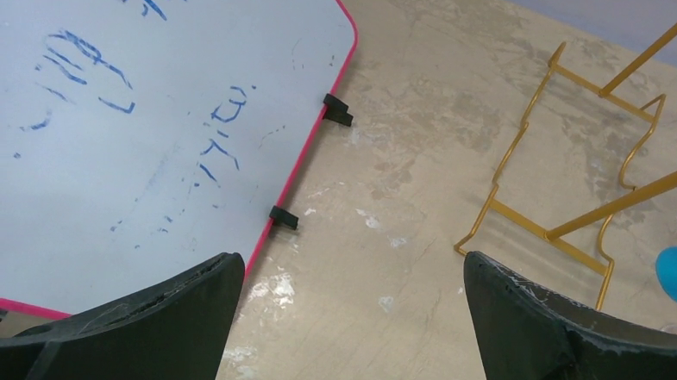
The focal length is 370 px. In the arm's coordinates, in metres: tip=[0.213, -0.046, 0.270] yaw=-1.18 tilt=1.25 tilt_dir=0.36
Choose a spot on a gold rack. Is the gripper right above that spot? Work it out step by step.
Gold rack: pixel (603, 210)
Where the gripper would land: (334, 323)
Error right in the image: about 0.221 m
Error up in the image: about 0.083 m
Image right, in the arm's axes = (cos(yaw), sin(yaw)) = (cos(-1.18), sin(-1.18)) = (0.381, -0.925)
Image up, in the arm's axes = (-sin(yaw), cos(yaw)) = (0.925, 0.381)
Move = error right * image right + error up * image up = 0.221 * (0.381, -0.925) + 0.083 * (0.925, 0.381) = (0.161, -0.173) m
Target = tip + move = (0.213, -0.046) + (0.161, -0.173) = (0.374, -0.219) m
Distance to move = sqrt(0.161^2 + (-0.173)^2) = 0.236 m
Lined up (within 0.02 m)? 0.236 >= 0.02, so no
